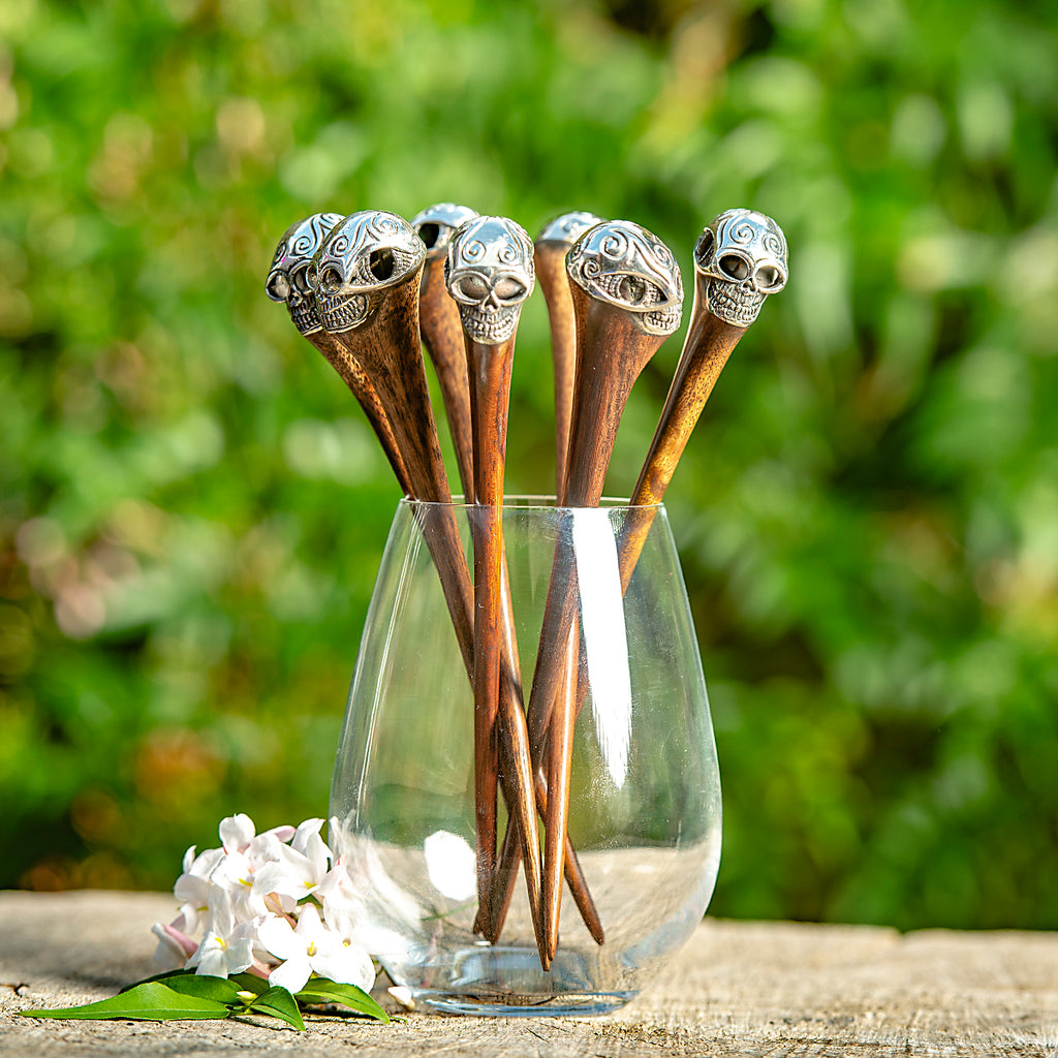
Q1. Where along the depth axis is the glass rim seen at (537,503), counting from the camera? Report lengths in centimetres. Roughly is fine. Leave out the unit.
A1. 51

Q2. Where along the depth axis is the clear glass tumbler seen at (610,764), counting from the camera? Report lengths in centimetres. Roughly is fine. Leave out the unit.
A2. 46

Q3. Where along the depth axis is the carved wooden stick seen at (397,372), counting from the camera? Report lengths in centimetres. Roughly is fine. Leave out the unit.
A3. 47

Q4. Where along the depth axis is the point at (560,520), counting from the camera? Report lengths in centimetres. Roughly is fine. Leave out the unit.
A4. 47

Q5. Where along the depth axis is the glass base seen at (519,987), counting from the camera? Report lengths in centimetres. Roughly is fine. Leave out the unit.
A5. 47

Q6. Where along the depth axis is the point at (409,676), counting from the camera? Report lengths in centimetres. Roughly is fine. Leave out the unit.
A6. 47

